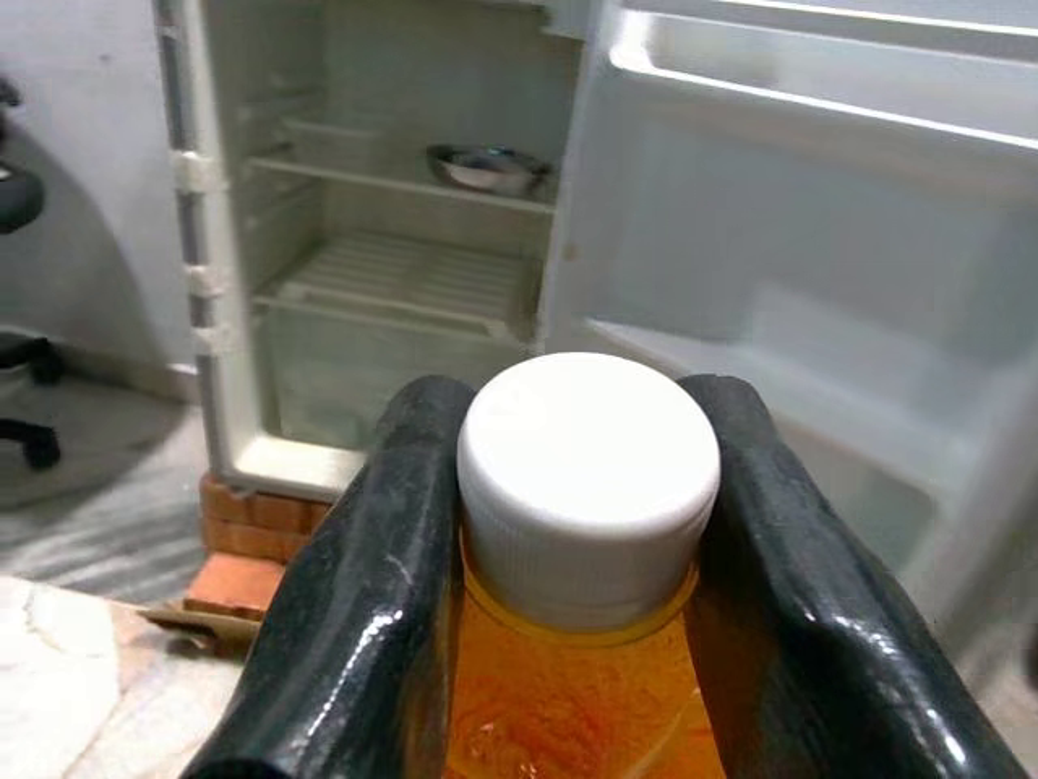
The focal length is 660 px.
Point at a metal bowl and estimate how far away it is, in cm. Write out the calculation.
Location: (480, 169)
Endpoints: (427, 160), (544, 176)
Size in the image = sqrt((544 - 427)**2 + (176 - 160)**2) = 118 px
Real size ~ 14.4 cm
Distance = focal length * real size / size in the image = 660 * 14.4 / 118 = 80.5 cm
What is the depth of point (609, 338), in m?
0.566
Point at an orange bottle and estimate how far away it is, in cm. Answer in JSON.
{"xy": [589, 463], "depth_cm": 6.7}
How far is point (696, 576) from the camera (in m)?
0.076
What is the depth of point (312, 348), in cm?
88.2
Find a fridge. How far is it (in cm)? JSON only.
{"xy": [758, 190], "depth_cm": 48.5}
